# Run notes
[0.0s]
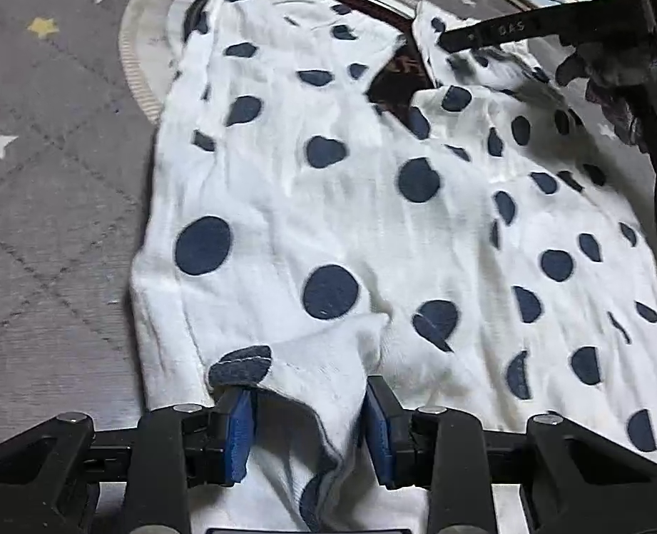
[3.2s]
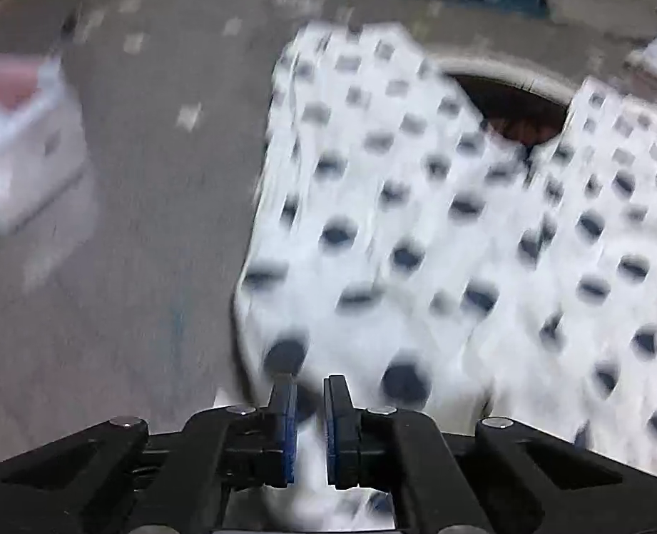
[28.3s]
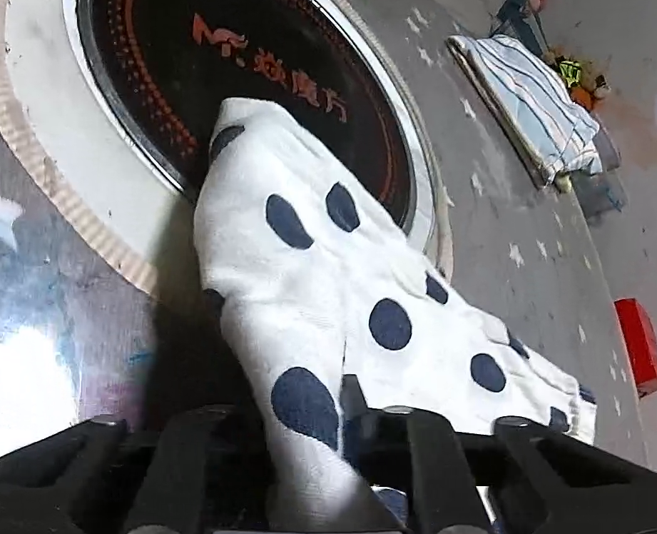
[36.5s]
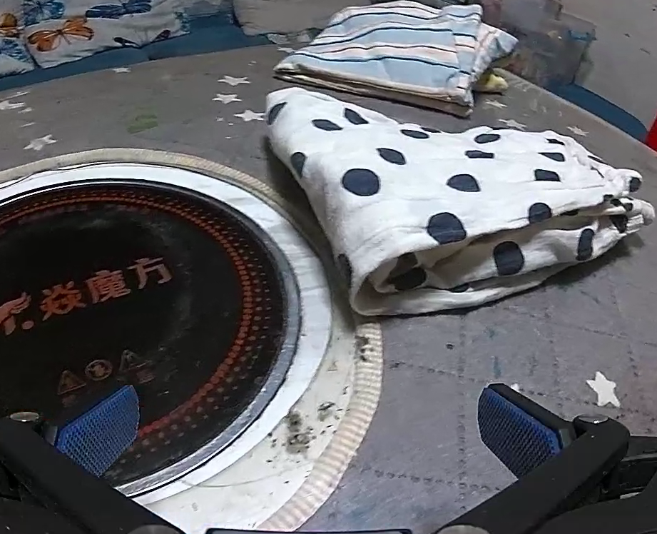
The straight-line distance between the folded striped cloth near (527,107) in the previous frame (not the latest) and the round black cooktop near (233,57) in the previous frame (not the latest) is 16.6 in.
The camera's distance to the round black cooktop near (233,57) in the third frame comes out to 10.0 in.
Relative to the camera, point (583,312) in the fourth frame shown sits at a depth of 11.2 in.
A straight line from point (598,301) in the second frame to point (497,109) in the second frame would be 9.8 in long.
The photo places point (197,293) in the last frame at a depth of 10.5 in.
